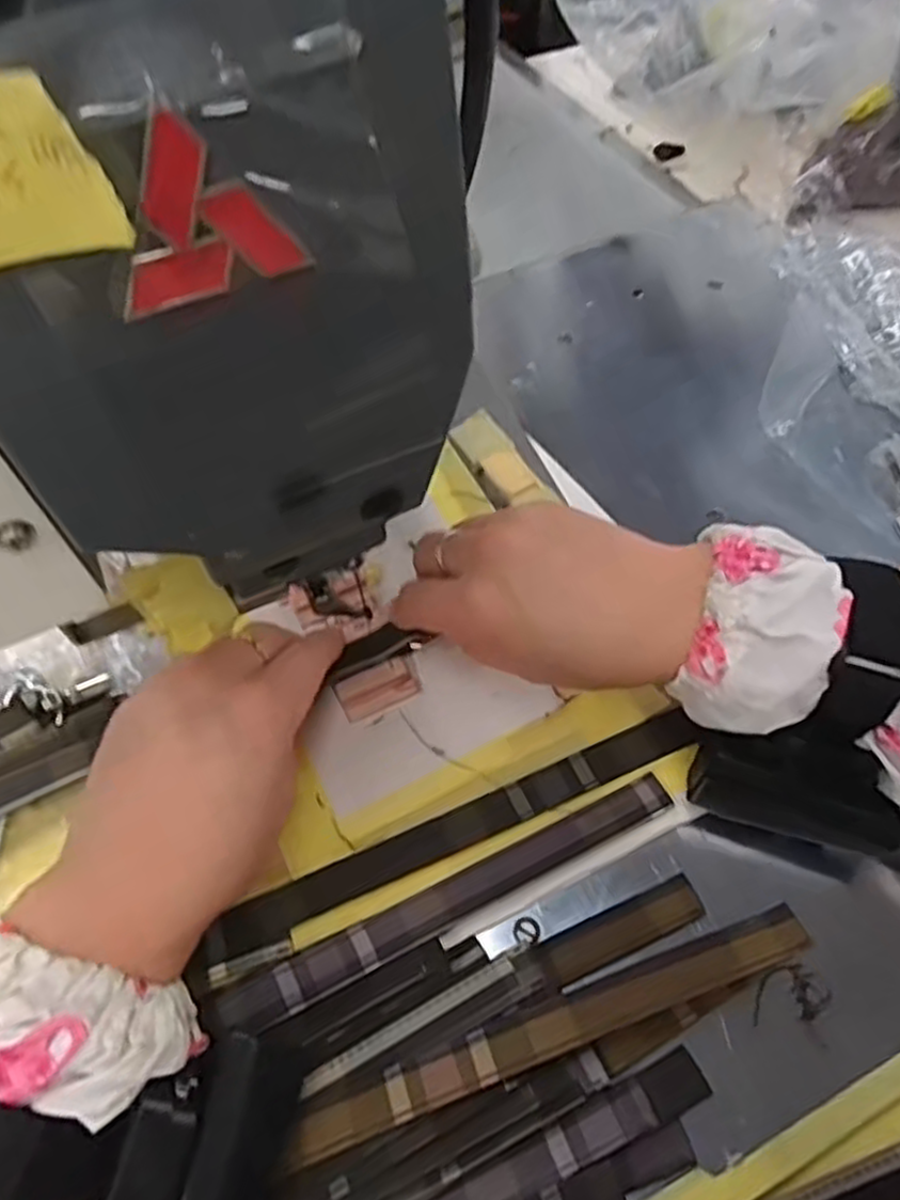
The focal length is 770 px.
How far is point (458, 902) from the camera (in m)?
0.27
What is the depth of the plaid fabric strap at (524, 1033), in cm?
24.1
